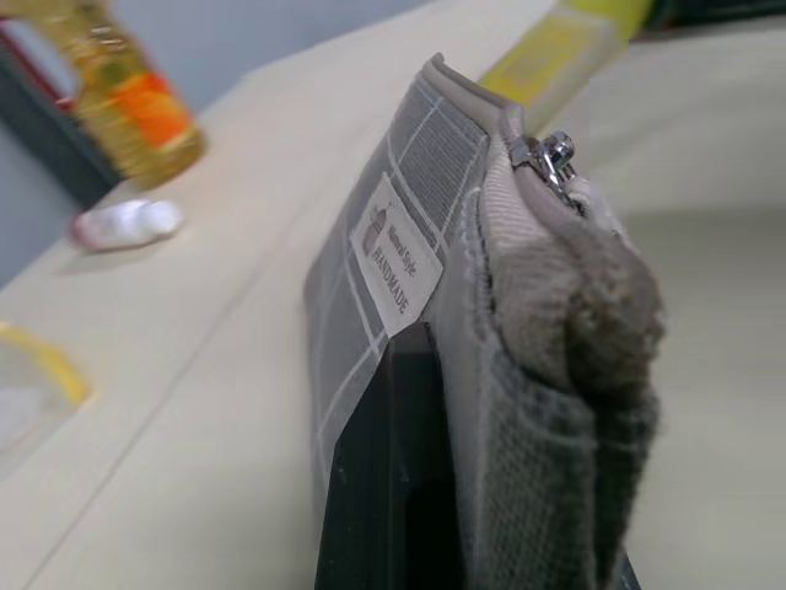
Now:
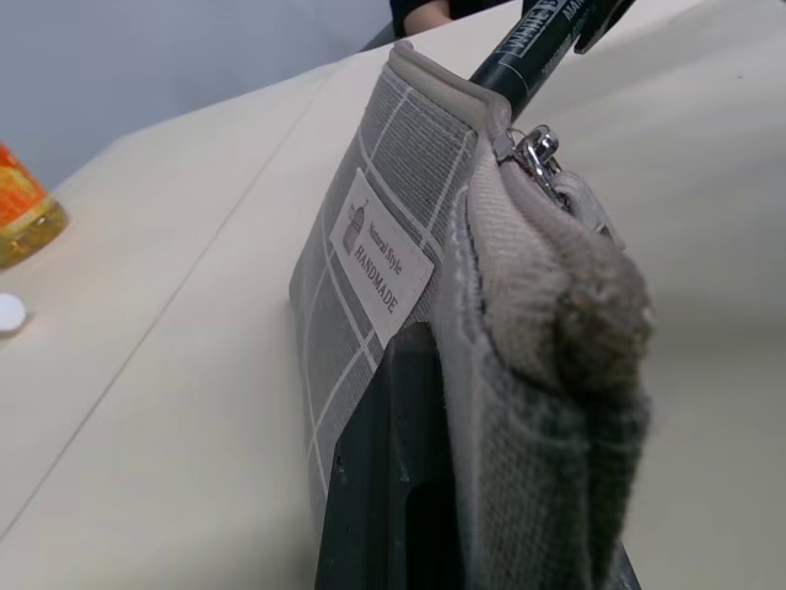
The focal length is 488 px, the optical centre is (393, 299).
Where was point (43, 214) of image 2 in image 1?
[187, 140]
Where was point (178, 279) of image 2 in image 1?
[309, 197]
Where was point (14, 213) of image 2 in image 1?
[166, 136]
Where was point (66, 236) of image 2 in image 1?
[209, 159]
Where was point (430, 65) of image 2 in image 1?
moved
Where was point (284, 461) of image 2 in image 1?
hidden
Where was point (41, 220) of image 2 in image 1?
[185, 145]
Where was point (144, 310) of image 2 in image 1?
[279, 222]
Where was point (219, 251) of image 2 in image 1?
[345, 173]
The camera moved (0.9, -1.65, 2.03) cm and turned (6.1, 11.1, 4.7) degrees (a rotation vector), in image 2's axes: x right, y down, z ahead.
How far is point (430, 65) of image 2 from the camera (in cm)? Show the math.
Same point in image 1: it moved, so can't triangulate
Estimated depth ≈ 13.3 cm
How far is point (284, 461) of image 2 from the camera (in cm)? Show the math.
Same point in image 1: hidden, so can't triangulate
Estimated depth ≈ 16.7 cm
